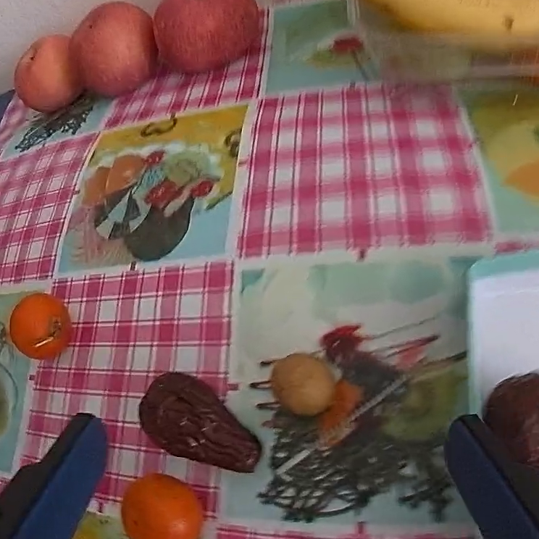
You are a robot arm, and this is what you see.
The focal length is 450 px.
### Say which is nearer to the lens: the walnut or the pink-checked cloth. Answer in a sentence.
The walnut is in front.

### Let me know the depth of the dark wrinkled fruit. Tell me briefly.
0.166 m or so.

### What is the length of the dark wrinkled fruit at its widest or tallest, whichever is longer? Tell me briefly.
close to 0.049 m

